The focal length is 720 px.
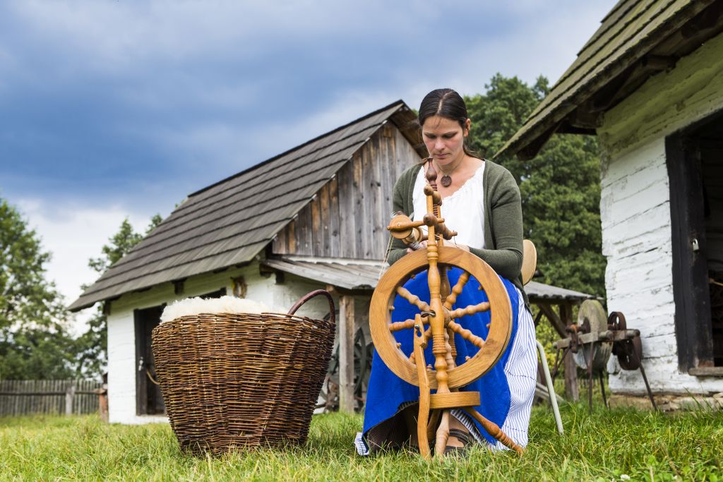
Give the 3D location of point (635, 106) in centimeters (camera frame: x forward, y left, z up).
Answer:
(541, -205, 101)

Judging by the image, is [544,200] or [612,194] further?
[544,200]

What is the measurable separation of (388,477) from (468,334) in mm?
548

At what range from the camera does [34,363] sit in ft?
80.2

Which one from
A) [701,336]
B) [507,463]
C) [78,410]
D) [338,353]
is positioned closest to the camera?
[507,463]

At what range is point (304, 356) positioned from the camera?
3217mm

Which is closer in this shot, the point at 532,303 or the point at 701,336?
the point at 701,336

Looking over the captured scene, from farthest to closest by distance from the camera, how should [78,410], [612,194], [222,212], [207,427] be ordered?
[78,410] → [222,212] → [612,194] → [207,427]

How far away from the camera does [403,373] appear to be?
2.61 meters

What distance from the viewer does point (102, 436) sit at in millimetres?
4340

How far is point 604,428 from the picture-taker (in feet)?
10.7

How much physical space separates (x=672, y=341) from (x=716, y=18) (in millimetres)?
2108

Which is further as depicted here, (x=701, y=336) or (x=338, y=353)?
(x=338, y=353)

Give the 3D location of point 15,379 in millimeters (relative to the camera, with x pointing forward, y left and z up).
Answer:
(23781, 11376, -4555)

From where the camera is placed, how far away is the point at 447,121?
2824 mm

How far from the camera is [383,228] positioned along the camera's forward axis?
37.5 feet

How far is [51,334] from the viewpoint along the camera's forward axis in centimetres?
2673

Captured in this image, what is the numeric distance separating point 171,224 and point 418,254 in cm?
1306

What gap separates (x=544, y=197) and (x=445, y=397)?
18740 mm

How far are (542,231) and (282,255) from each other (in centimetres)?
1193

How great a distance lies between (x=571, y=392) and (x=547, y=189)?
1180cm

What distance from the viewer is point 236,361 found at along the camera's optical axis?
3.06m

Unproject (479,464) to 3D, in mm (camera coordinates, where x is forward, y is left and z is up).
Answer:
(2293, -373, -710)
